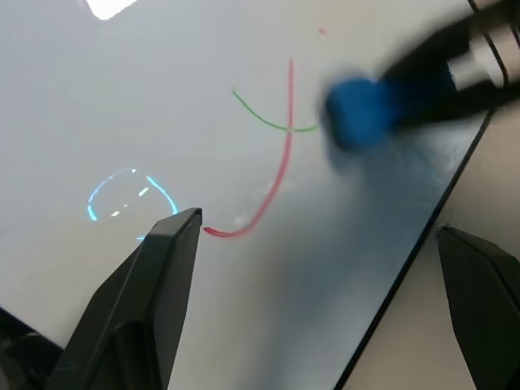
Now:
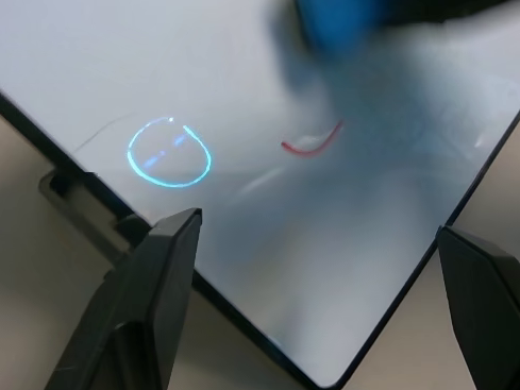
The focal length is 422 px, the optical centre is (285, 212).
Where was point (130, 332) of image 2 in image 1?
on the gripper
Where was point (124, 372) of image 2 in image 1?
on the gripper
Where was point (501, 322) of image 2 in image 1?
on the gripper
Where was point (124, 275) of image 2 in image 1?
on the gripper
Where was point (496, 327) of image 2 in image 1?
on the gripper
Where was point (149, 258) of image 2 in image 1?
on the gripper
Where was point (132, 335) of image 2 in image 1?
on the gripper
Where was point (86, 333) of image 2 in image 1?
on the gripper
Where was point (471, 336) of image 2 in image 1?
on the gripper
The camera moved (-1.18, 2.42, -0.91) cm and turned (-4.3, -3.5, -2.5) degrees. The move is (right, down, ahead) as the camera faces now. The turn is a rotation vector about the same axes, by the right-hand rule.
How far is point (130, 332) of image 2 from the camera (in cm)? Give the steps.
In image 1: it moves with the camera, so can't triangulate
Estimated depth ≈ 7.7 cm
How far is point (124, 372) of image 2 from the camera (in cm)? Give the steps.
In image 1: it moves with the camera, so can't triangulate
Estimated depth ≈ 7.9 cm
